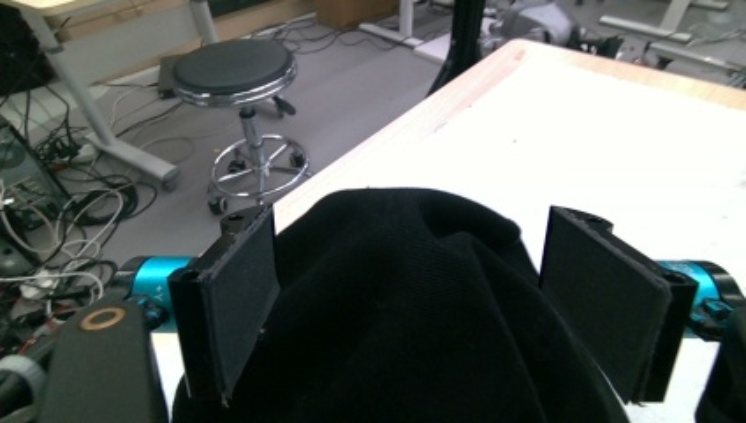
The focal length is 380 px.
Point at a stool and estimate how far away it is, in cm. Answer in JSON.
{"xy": [234, 74], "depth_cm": 94.0}
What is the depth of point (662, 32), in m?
2.211
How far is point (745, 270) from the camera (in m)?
0.305
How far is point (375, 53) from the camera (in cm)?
217.2
